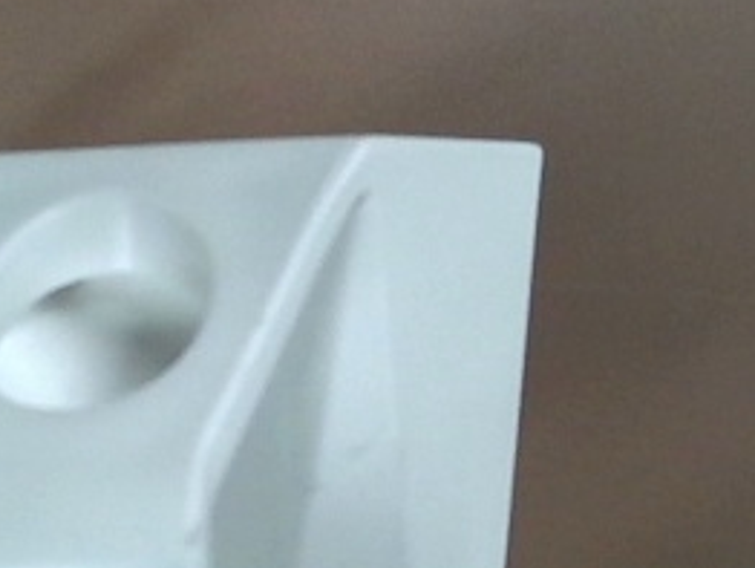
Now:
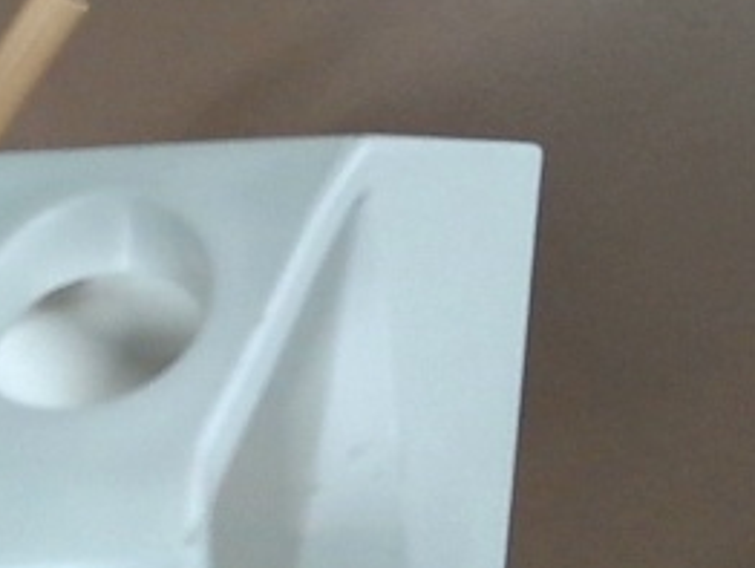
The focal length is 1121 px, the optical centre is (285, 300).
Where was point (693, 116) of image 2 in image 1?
[530, 91]
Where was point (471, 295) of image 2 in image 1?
moved
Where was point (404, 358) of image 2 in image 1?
moved
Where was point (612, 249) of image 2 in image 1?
hidden
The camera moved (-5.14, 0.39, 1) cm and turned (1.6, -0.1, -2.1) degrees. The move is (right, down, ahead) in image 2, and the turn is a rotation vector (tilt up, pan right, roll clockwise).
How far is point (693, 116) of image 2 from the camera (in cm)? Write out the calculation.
Same point in image 1: (530, 91)
Lens distortion: small
Corrected for the turn = (530, 91) rotated by (-1.6, 0.1, 2.1) degrees = (538, 132)
Disparity in x = 538 - 693 = -155 px
Pixels from centre = 538 - 285 = 253 px
Depth = (focal length * move right - pixels from centre * move ahead) / disparity = (1121 * (-5.14) - 253 * 1) / (-155) = (-5761.94 - 253) / (-155) = -6014.94 / (-155) = 38.8 cm
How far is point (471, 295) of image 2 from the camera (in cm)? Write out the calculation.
Same point in image 1: it moved, so can't triangulate
Depth by eye ≈ 12.9 cm
